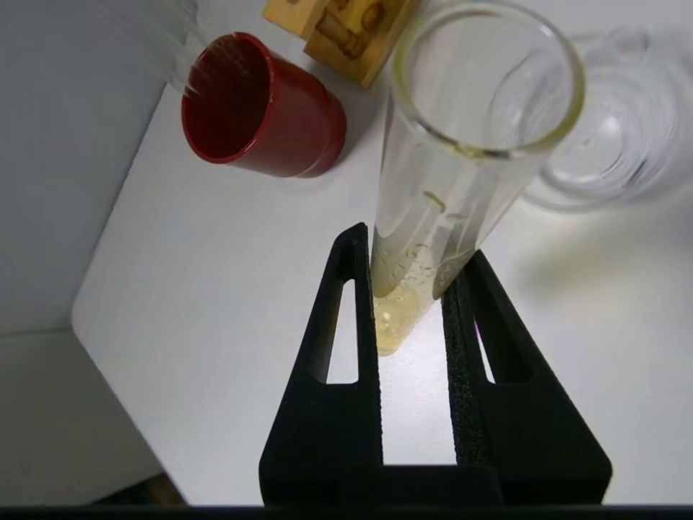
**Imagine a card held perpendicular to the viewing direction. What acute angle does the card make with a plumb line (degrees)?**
57

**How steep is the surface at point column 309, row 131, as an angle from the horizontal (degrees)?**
84

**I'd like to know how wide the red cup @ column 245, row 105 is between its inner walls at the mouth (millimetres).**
73

